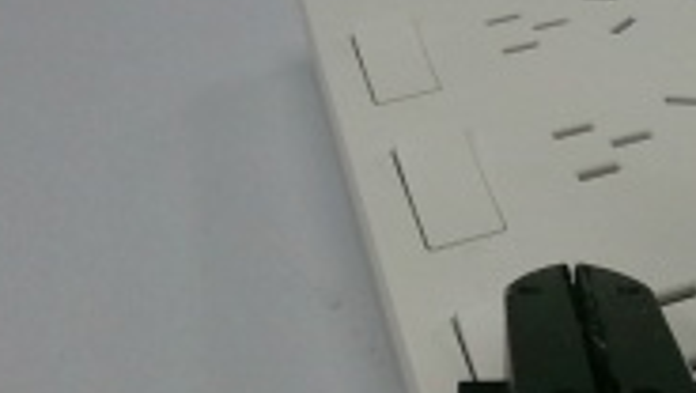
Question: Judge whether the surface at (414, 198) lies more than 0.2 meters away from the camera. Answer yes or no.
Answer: no

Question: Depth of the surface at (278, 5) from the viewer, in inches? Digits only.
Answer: 10.3

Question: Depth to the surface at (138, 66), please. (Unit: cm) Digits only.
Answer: 24.9

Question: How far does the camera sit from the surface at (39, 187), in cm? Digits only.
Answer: 21.4

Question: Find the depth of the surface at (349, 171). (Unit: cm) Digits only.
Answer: 15.8

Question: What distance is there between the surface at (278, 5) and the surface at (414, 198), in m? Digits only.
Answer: 0.134

